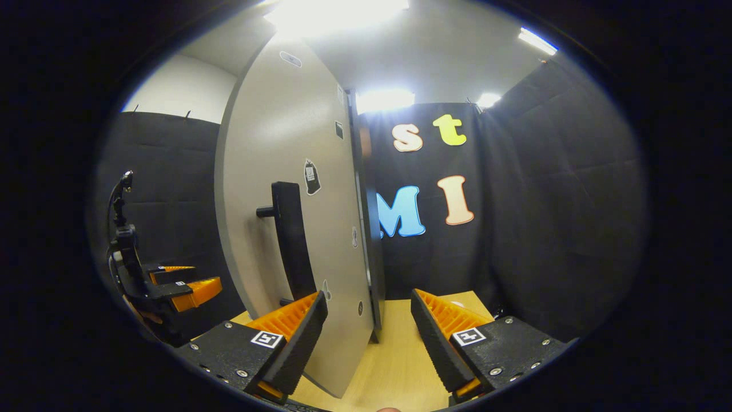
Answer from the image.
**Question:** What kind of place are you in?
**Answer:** An indoor room with black curtains

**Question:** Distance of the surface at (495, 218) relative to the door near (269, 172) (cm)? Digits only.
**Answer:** 100.0

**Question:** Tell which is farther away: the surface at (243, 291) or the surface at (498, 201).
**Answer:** surface at (498, 201)

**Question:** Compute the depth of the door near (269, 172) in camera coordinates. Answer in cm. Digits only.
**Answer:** 16.0

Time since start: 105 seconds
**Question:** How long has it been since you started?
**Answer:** 105 seconds

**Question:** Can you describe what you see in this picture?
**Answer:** I see my two gripper fingers with orange pads in front of a large grey door with a black handle, with another robot gripper to the left and big colourful letters on a black curtain behind.

